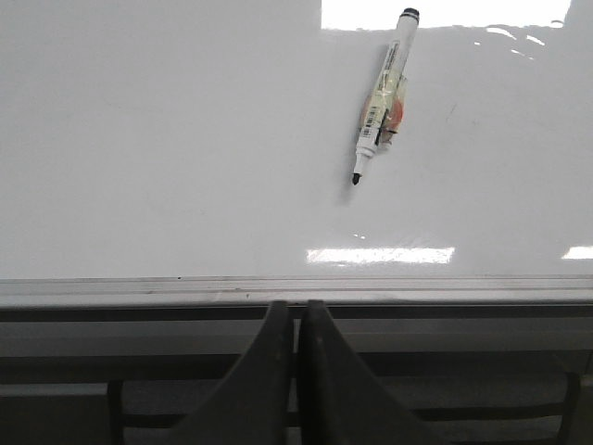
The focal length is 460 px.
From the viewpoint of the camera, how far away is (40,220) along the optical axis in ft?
1.035

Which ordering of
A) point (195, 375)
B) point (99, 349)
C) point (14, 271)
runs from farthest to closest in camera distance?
point (195, 375), point (99, 349), point (14, 271)

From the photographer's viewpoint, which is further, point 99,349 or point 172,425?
point 172,425

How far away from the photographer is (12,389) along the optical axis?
37.1cm

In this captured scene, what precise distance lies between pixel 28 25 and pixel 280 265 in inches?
10.14

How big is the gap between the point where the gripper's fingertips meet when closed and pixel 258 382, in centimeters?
4.1

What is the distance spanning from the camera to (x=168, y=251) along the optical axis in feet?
1.042

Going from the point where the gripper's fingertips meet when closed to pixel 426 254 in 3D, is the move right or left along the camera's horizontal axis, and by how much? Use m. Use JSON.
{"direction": "right", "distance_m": 0.094}

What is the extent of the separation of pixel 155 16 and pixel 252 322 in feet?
0.789

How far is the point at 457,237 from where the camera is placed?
333 millimetres

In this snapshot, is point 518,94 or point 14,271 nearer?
point 14,271

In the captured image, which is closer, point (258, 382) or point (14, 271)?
point (258, 382)

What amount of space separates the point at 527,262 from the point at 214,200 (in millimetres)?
230

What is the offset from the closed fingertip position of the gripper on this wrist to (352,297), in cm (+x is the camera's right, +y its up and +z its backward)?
(3.9, -3.2, -20.3)

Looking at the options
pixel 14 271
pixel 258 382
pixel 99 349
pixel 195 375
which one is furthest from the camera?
pixel 195 375

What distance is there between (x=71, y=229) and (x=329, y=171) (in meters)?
0.184

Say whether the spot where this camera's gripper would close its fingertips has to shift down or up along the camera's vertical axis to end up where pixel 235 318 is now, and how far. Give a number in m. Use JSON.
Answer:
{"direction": "down", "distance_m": 0.048}

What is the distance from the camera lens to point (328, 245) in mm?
326

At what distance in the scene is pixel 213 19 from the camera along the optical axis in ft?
1.157

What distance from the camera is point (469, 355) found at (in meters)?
0.384

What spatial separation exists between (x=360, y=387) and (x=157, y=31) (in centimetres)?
33.7

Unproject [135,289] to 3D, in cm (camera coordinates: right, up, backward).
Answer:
(-10.9, -5.8, -31.1)

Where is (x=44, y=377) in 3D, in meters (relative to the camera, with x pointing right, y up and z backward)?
(-0.200, -0.138, -0.366)

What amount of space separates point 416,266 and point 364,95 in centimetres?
13.4

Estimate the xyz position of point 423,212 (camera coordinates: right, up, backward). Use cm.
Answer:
(9.3, -0.6, -33.4)

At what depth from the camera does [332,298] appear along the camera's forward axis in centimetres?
31.8

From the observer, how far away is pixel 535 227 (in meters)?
0.337
